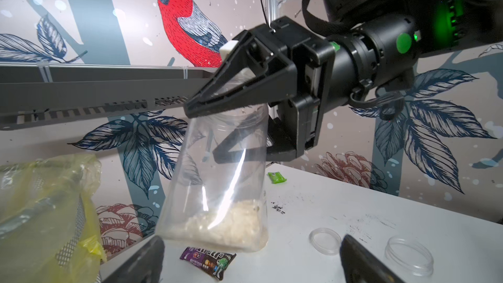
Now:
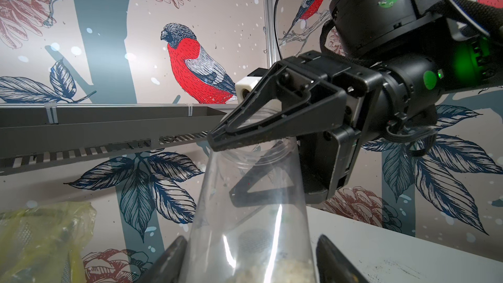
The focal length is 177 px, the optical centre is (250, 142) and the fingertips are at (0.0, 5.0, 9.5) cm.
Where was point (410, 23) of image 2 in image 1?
out of view
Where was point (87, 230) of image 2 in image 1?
[94, 179]
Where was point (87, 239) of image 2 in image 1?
[96, 186]
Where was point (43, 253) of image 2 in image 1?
[59, 188]
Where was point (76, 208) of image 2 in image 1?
[83, 158]
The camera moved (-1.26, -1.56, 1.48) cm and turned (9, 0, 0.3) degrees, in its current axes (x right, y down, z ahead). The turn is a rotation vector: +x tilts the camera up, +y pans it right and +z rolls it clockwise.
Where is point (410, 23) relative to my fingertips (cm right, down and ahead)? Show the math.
Same point in image 1: out of view, so can't triangulate
Estimated depth ≈ 13.6 cm
Right of the camera ≈ 12.3 cm
Down from the camera ≈ -8.6 cm
Offset = (right, down, depth) − fingertips = (12.3, -8.6, 13.6) − (0.0, 5.0, 9.5) = (12.3, -13.6, 4.1) cm
Between the fingers? no
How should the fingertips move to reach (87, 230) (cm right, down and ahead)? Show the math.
Same point in image 1: (94, 179)
Lens distortion: small, but non-square pixels can throw off triangulation
Estimated depth ≈ 21.6 cm
Right of the camera ≈ -20.0 cm
Down from the camera ≈ 10.1 cm
Offset = (right, down, depth) − fingertips = (-20.0, 10.1, 21.6) − (0.0, 5.0, 9.5) = (-20.0, 5.1, 12.1) cm
Between the fingers? no
